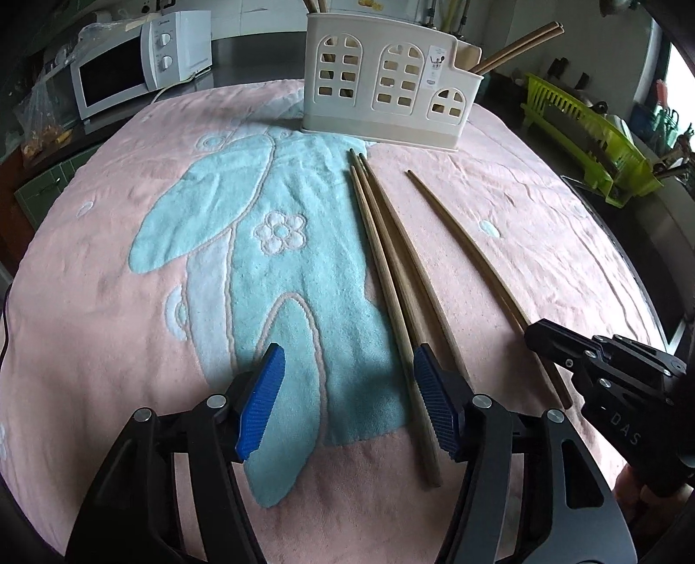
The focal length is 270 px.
- farther item, the point at <240, 236> vs the point at <276, 350>: The point at <240, 236>
- line length the point at <276, 350> to the point at <229, 395>: 3.6 cm
- the point at <456, 473> observed depth: 10.0 cm
- farther target (the point at <405, 382>, the point at <229, 395>): The point at <405, 382>
- the point at <351, 340> distance from lens: 13.8 cm
- distance from camera to the point at <302, 268>: 16.1 cm
- the point at <351, 340> distance from the point at <302, 268>: 5.4 cm
